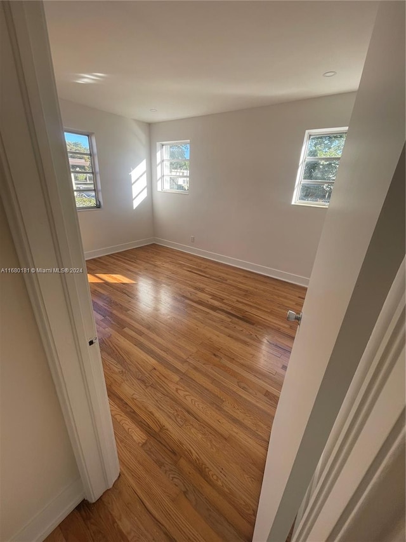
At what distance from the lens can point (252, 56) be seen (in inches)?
71.6

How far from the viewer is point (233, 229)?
12.8 feet

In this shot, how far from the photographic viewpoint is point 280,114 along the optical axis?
2979 millimetres

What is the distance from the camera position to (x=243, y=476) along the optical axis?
3.89 feet

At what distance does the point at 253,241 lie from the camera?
3729 millimetres

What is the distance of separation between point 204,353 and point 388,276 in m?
1.86

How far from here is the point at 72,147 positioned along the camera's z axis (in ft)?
11.7

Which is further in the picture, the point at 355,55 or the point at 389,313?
the point at 355,55

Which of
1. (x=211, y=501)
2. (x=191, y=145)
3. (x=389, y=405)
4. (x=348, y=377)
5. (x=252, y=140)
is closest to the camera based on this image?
(x=389, y=405)

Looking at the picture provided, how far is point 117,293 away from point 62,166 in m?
2.52

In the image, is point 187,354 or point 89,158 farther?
point 89,158

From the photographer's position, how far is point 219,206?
13.0 ft

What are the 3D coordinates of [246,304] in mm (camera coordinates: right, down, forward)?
(578, 447, 2830)

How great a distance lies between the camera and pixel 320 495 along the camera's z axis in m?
0.42

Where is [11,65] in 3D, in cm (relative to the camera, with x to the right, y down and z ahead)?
(-44, -47, 49)

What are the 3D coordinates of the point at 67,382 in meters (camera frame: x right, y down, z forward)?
(-0.52, 0.43, 0.82)

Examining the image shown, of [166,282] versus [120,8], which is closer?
[120,8]

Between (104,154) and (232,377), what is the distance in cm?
420

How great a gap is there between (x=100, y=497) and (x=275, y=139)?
4.00 metres

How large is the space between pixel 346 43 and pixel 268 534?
2913 millimetres

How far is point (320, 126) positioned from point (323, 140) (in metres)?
0.20

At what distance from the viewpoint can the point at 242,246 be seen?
3881 millimetres

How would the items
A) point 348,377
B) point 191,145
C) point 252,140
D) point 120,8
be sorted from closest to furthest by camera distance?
point 348,377
point 120,8
point 252,140
point 191,145
